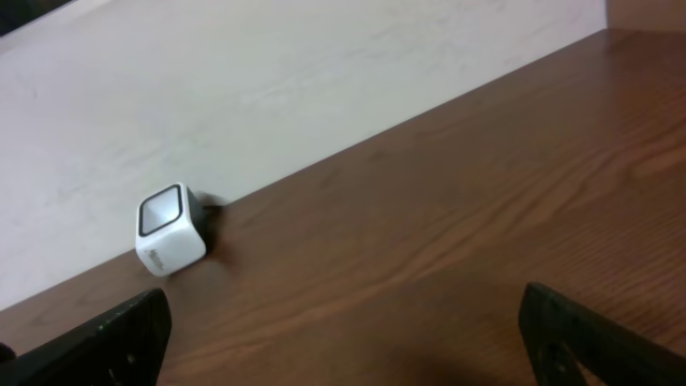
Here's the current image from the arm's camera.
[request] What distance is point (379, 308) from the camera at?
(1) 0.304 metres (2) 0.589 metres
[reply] 1
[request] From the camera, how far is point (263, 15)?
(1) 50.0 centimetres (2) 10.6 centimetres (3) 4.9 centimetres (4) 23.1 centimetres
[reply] 1
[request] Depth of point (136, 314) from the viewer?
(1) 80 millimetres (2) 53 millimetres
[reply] 1
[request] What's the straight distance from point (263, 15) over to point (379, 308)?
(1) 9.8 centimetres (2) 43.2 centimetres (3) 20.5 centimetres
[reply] 2
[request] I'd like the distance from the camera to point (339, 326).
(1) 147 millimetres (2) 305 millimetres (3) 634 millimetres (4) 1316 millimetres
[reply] 2
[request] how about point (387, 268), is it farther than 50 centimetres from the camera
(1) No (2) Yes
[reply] 1
